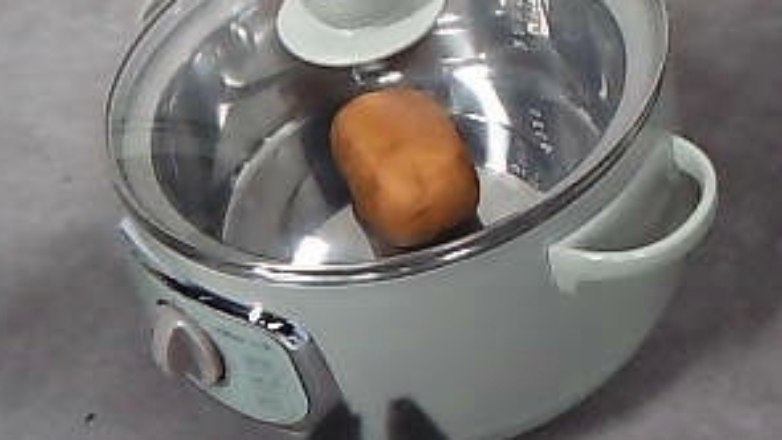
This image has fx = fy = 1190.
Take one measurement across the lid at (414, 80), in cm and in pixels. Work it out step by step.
Physical span ≈ 23.7 cm
Endpoints: (109, 148), (662, 25)
Span in pixels = √((662 − 109)² + (148 − 25)²) = 567 px
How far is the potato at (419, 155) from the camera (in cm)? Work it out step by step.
Physical span ≈ 5.3 cm
Endpoints: (352, 190), (458, 136)
Span in pixels = √((458 − 352)² + (190 − 136)²) = 119 px
Depth = focal length × physical span ÷ span in pixels = 1190 × 5.3 ÷ 119 = 53.0 cm
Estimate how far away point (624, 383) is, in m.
0.523
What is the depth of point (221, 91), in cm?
57.1
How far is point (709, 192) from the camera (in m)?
0.432
